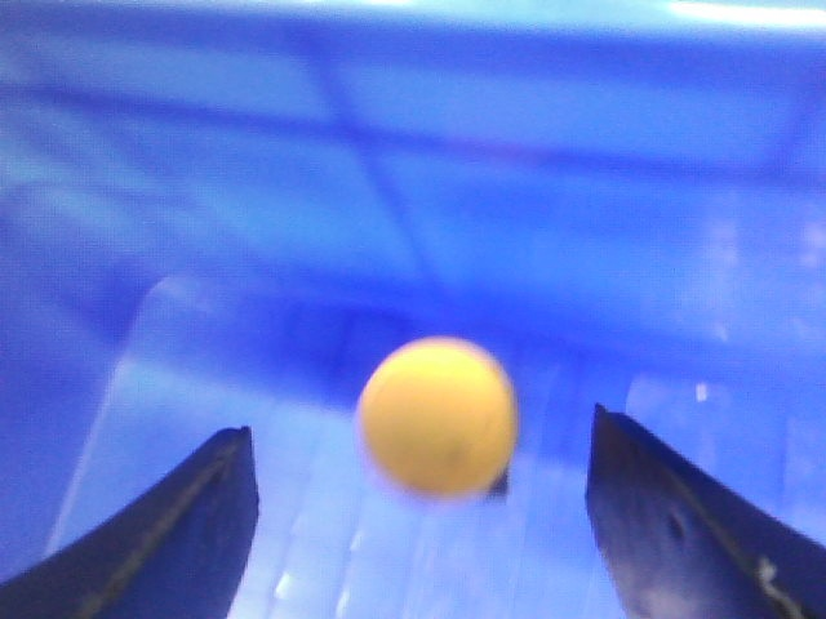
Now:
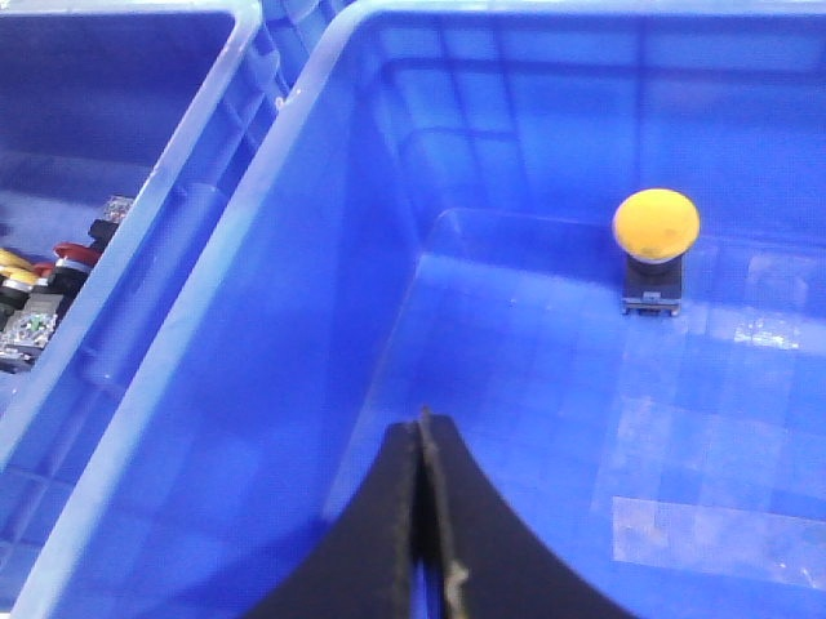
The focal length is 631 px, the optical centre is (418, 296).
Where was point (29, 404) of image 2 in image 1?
out of view
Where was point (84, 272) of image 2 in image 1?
out of view
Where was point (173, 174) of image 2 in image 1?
out of view
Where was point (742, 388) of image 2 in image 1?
out of view
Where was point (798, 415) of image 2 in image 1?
out of view
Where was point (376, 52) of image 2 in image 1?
out of view
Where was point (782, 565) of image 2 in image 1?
out of view
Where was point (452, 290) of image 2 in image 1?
[165, 430]
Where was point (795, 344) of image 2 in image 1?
hidden
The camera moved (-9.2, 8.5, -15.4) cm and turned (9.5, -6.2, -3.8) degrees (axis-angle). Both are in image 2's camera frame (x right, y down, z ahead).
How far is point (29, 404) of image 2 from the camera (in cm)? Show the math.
In image 1: out of view, so can't triangulate
Depth ≈ 23.9 cm
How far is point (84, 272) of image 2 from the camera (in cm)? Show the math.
In image 1: out of view, so can't triangulate
Depth ≈ 43.2 cm
